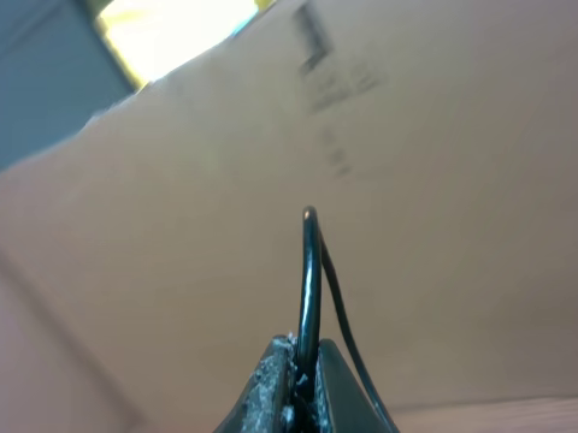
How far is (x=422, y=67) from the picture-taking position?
456 millimetres

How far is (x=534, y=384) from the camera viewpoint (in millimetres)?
641

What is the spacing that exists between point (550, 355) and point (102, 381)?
43.66 inches

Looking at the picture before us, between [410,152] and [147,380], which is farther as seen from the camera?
[147,380]

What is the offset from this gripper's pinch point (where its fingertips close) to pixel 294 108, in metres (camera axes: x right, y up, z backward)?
(0.002, 0.182, -0.440)

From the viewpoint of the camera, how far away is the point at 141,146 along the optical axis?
65.4 cm

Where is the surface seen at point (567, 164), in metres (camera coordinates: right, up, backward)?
(0.342, 0.064, -0.454)

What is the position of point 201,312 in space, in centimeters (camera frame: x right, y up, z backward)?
(-18.0, -19.9, -82.5)

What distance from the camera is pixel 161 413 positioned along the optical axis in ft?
3.612

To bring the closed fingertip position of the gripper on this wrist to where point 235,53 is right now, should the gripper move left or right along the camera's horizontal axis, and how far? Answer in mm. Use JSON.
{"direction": "left", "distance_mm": 76}

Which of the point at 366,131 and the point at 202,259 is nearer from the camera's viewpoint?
the point at 366,131

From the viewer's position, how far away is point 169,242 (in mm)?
749

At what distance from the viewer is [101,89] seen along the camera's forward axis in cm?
242.7

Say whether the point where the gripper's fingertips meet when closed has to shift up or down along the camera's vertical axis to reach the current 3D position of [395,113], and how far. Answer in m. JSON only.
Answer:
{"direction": "up", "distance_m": 0.167}

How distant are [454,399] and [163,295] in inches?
24.24

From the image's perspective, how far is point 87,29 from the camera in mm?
2275

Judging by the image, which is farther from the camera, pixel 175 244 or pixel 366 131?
pixel 175 244

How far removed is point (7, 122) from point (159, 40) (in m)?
1.400

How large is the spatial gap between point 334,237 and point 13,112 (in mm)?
2942

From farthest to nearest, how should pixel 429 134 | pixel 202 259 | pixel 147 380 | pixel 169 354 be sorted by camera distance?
pixel 147 380
pixel 169 354
pixel 202 259
pixel 429 134

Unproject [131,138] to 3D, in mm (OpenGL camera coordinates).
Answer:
(-255, 127, -653)

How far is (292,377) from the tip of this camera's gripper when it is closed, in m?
0.021

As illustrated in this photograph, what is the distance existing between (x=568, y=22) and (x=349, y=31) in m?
0.234

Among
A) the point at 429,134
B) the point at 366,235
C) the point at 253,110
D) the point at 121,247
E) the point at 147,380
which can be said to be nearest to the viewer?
the point at 429,134

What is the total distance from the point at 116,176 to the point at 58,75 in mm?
2241

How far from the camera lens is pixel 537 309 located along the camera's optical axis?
568mm

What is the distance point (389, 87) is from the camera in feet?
1.573
